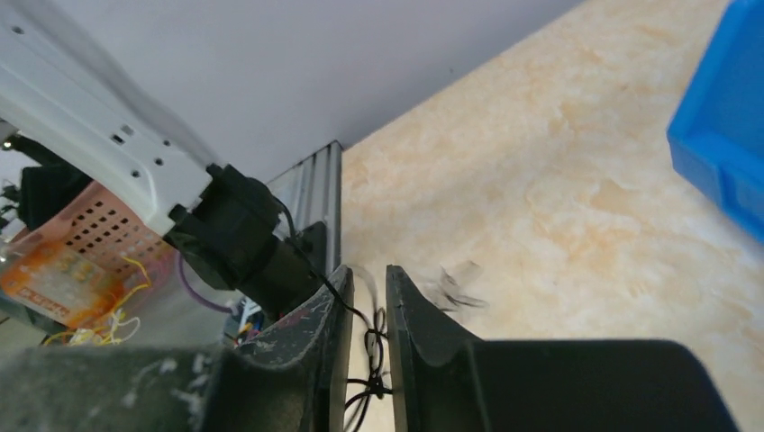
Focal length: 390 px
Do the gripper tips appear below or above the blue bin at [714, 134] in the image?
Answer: below
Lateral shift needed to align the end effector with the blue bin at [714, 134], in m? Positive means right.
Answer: 0.179
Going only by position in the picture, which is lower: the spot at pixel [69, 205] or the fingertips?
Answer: the fingertips
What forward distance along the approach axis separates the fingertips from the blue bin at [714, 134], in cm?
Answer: 8.3
